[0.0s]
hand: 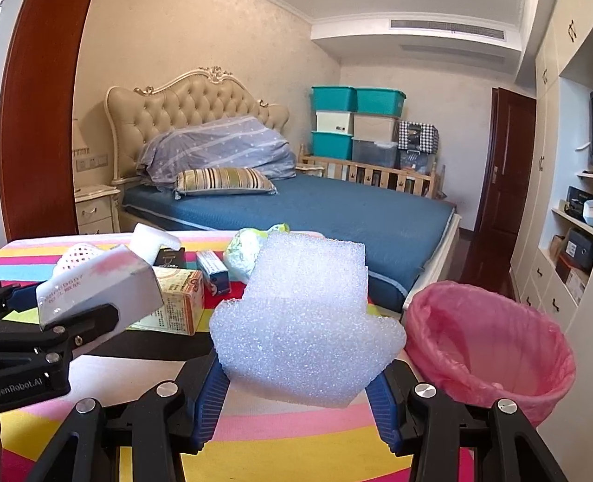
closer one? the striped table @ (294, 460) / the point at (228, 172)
The striped table @ (294, 460)
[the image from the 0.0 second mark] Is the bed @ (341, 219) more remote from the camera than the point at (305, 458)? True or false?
True
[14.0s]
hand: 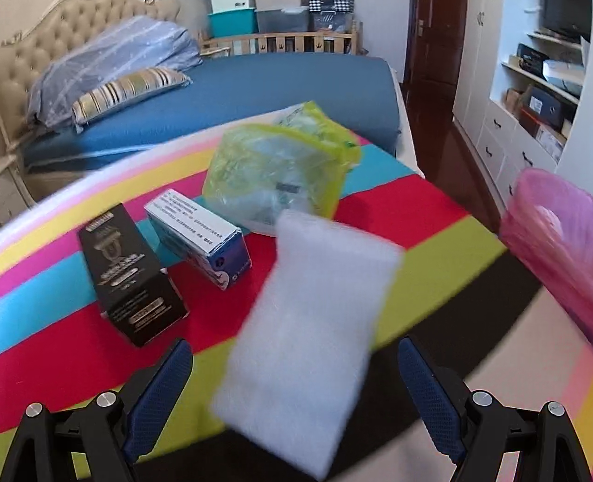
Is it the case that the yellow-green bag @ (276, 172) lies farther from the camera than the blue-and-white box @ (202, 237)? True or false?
True
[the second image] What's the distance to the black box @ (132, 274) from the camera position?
124 mm
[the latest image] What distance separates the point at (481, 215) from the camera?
1370 mm
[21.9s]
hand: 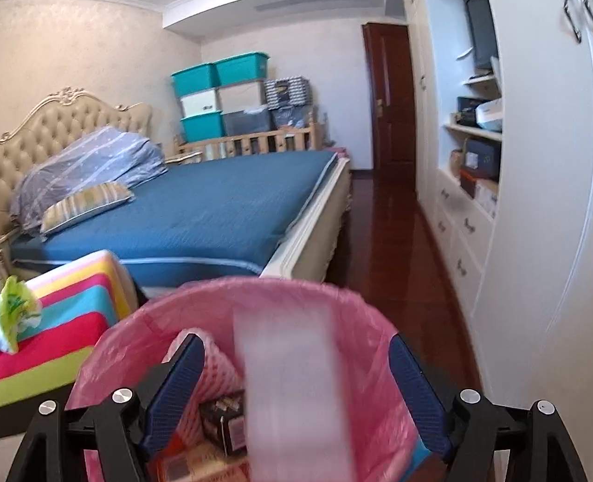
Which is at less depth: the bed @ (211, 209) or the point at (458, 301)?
The bed @ (211, 209)
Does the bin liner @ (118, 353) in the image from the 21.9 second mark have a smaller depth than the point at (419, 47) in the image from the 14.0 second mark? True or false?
True
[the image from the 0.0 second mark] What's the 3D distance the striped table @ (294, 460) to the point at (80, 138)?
2148 mm
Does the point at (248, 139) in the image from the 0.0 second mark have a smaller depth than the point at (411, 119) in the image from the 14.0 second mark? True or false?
True
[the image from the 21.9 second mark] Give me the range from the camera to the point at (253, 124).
2993 mm
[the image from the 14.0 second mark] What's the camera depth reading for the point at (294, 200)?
181 mm
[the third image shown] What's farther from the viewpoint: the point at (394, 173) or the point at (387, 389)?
The point at (394, 173)
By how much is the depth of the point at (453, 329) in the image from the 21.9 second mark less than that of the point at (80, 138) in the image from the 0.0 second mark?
345 mm
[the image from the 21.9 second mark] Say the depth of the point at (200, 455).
174 mm
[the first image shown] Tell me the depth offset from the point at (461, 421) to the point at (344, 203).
1424 mm
